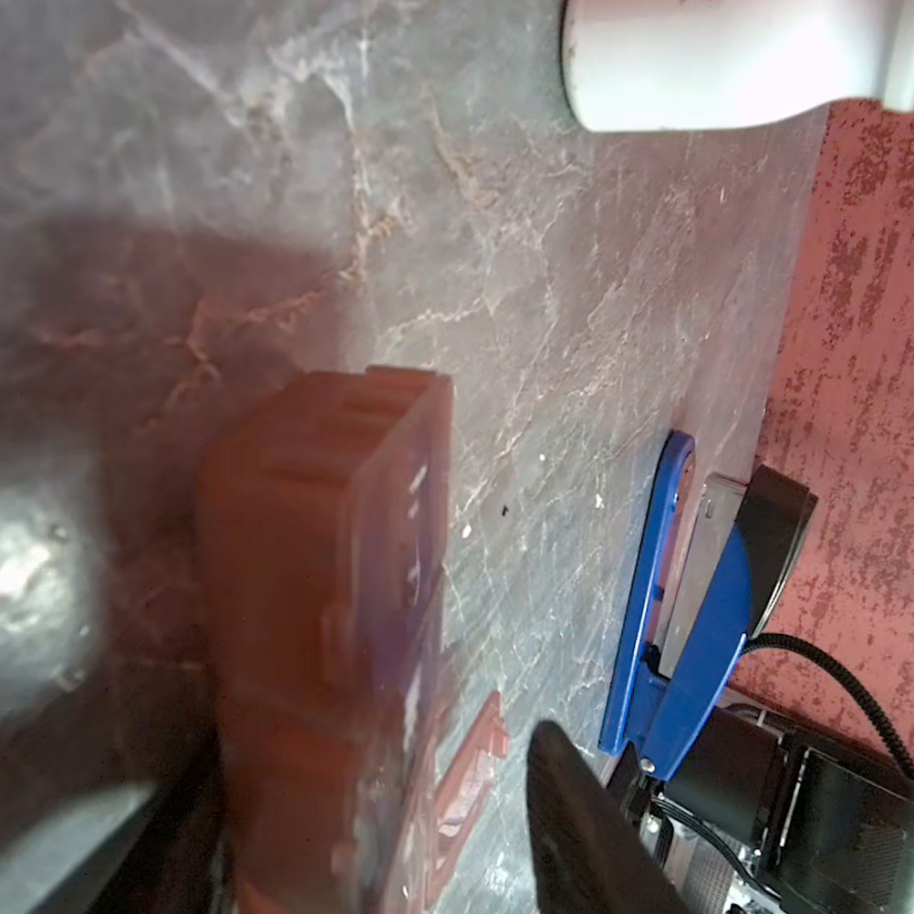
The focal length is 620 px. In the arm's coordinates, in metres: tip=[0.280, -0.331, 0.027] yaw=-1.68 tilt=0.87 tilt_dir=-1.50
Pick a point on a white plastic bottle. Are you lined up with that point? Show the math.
White plastic bottle: pixel (733, 21)
Going straight down, the gripper lands at: (378, 764)
Gap right in the image ≈ 0.079 m
Gap up in the image ≈ 0.103 m
Image right, in the arm's axes = (cos(yaw), sin(yaw)) = (cos(-1.68), sin(-1.68)) = (-0.109, -0.994)
Image up, in the arm's axes = (-sin(yaw), cos(yaw)) = (0.994, -0.109)
Move = gap right · image right + gap up · image up = 0.079 · (-0.109, -0.994) + 0.103 · (0.994, -0.109) = (0.094, -0.090) m
Target = tip + move = (0.280, -0.331) + (0.094, -0.090) = (0.374, -0.421) m
Distance to move = √(0.094² + (-0.090)²) = 0.130 m
Lined up (within 0.02 m)? 0.130 ≥ 0.02, so no
